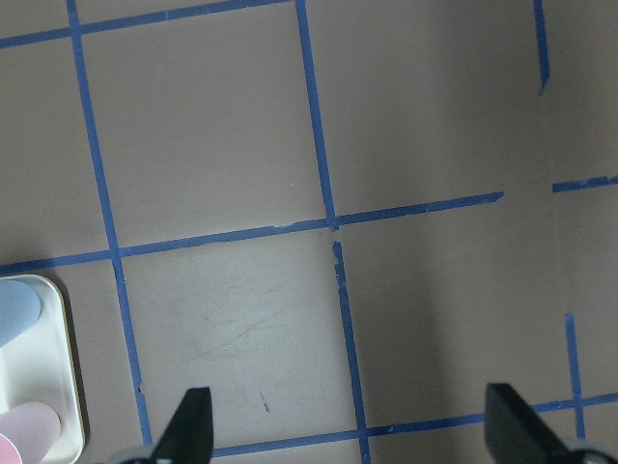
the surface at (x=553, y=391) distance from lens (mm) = 501
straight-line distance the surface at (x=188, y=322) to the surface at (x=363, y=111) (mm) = 296
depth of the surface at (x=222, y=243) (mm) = 490
